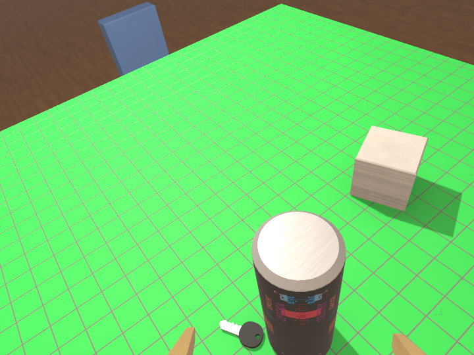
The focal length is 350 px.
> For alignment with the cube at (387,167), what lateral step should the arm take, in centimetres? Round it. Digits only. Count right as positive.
12
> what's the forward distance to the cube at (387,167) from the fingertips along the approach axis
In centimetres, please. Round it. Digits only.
23
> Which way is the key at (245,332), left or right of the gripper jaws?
left
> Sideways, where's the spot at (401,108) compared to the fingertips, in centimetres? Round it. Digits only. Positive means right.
19
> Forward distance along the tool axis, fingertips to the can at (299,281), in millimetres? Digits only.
71
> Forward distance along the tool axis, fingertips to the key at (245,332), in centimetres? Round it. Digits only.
16
